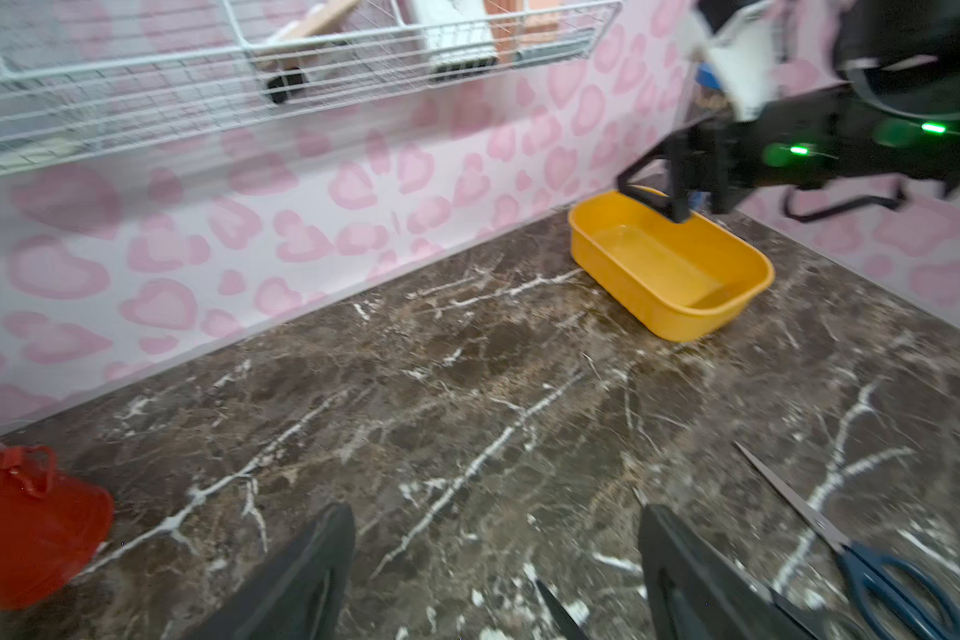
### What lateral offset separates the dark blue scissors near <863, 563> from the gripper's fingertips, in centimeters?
I'd say 29.6cm right.

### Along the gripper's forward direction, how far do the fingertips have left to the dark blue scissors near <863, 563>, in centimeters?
Approximately 11.0cm.

